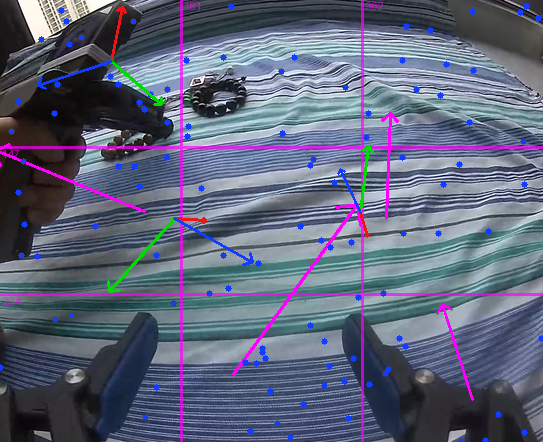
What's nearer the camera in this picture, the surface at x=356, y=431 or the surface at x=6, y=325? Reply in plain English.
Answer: The surface at x=356, y=431.
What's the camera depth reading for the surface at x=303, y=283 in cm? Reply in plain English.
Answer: I'd say 17.8 centimeters.
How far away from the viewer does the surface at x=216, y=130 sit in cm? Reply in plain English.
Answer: About 29.0 centimeters from the camera.
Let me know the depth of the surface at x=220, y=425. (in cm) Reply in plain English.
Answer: The surface at x=220, y=425 sits about 12.7 centimeters away.
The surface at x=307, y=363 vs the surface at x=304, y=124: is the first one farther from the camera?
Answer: no
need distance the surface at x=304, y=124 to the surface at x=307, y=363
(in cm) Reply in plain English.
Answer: approx 22.0 centimeters
